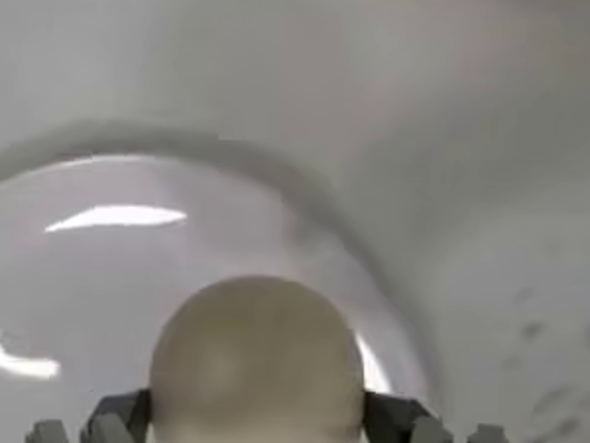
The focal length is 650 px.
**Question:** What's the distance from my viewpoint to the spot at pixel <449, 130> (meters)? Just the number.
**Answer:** 0.391

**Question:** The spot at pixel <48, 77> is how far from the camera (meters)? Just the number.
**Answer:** 0.355

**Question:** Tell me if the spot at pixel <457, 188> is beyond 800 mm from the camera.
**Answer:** no

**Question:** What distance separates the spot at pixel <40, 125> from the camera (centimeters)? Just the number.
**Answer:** 35.2

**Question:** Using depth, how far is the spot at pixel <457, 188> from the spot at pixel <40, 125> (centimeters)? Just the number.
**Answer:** 24.3

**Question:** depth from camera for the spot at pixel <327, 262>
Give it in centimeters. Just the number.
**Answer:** 35.2

